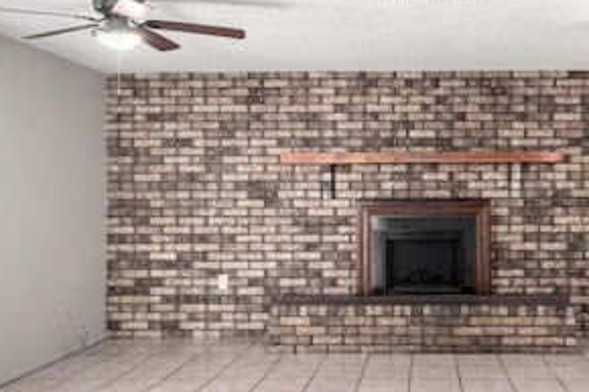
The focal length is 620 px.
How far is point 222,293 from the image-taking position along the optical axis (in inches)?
238

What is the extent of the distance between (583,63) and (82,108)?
14.4 feet

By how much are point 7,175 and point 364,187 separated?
2788 millimetres

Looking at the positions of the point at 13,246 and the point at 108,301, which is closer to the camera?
the point at 13,246

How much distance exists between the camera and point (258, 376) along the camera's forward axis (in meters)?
4.71

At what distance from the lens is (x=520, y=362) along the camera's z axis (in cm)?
471

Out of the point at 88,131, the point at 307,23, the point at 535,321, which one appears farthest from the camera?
the point at 88,131

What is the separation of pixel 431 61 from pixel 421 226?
4.91ft

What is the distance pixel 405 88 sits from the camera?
5.66m

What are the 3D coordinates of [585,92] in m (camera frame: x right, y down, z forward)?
(2.67, -0.95, 5.33)

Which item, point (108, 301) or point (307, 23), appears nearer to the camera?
point (307, 23)

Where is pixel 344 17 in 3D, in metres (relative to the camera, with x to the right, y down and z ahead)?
(0.33, -1.15, 3.97)

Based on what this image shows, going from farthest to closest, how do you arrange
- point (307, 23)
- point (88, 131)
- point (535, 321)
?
point (88, 131) > point (535, 321) > point (307, 23)

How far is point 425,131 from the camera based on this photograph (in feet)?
18.5

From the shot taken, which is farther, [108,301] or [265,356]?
[108,301]

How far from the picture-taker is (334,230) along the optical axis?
583 centimetres

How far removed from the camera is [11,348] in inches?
196

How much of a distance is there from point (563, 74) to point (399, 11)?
2420 mm

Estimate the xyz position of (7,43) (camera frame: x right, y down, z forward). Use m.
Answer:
(-2.00, -1.10, 4.92)

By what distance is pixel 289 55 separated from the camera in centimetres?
516

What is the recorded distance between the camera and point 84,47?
5.15m

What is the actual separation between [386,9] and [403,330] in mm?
2722

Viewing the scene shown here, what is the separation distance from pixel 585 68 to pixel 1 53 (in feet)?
15.2
